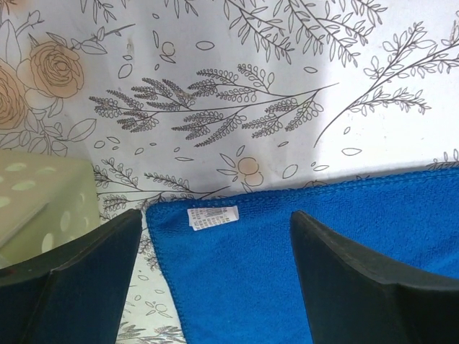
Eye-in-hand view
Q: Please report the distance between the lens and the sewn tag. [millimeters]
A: Estimated at 174mm.
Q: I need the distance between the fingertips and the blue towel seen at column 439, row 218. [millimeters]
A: Around 117mm, I'd say.
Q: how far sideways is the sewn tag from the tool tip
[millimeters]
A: Looks like 6mm left.
